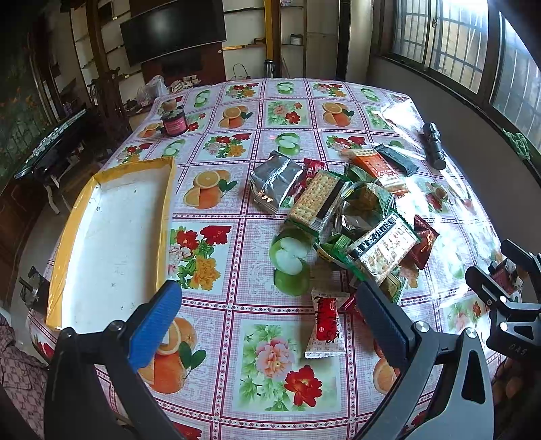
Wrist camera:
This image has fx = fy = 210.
<question>The table at (257, 358) or pixel (253, 176): which one is farther away from the camera?</question>
<answer>pixel (253, 176)</answer>
<question>How much larger is the depth of pixel (379, 108) than that of pixel (420, 239)? [mm] Number only.</question>
<answer>228</answer>
<question>Which one is closer to the lens, pixel (287, 346) or pixel (114, 195), in this image?</question>
<answer>pixel (287, 346)</answer>
<question>From where this photo was taken, how far away is pixel (288, 367)? [mm] Number only.</question>
<answer>158</answer>
<question>camera to pixel (288, 72) distance pls
[mm] Number only.</question>
<answer>1844</answer>
<question>How far is the table at (257, 358) from pixel (420, 239)? [mm] Number only.</question>
<answer>218</answer>
